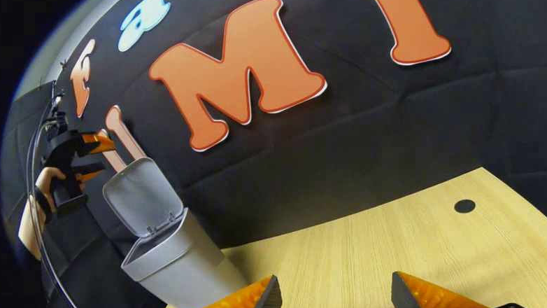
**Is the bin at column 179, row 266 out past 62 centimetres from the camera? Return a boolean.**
false

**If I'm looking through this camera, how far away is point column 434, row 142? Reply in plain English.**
Point column 434, row 142 is at a depth of 43.4 centimetres.

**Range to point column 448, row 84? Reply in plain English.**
In this image, the depth of point column 448, row 84 is roughly 36.5 centimetres.

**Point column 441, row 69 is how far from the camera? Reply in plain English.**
Point column 441, row 69 sits 35.7 centimetres from the camera.

